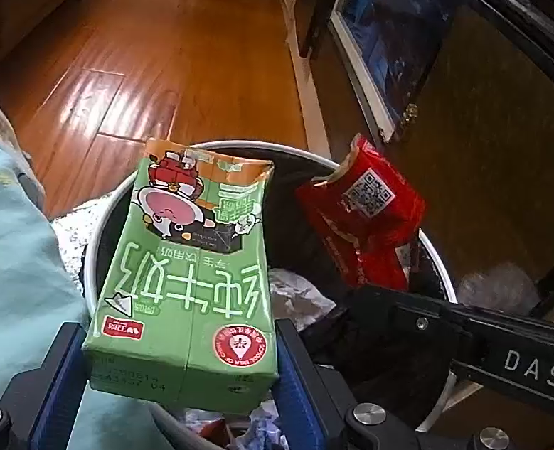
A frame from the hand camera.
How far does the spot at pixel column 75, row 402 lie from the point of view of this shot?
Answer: 9.2 cm
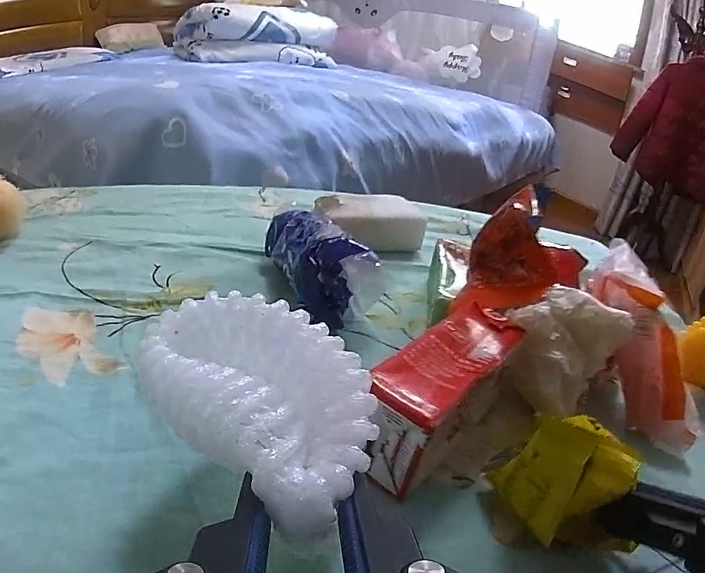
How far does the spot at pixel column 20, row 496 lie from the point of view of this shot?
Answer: 12.3 cm
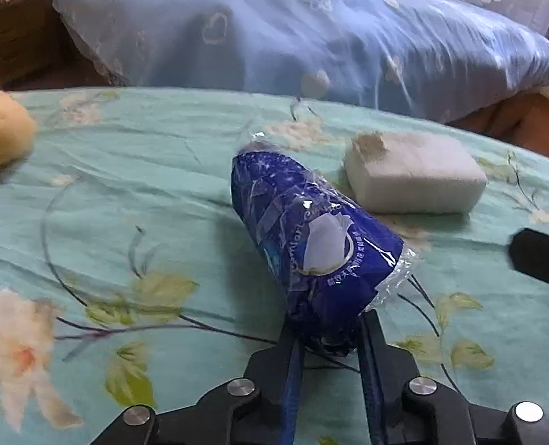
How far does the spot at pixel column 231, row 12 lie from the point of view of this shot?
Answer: 33.3 cm
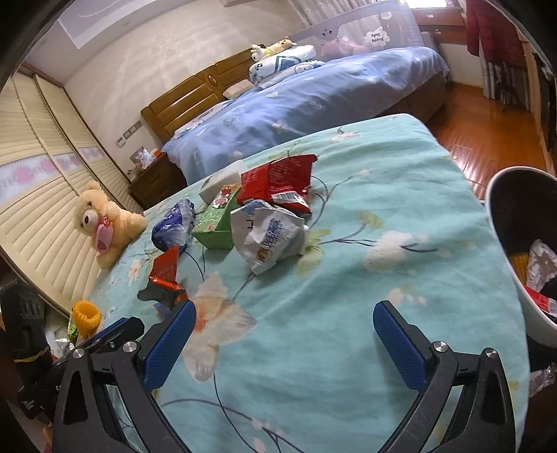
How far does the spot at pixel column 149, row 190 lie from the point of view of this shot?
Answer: 180.7 cm
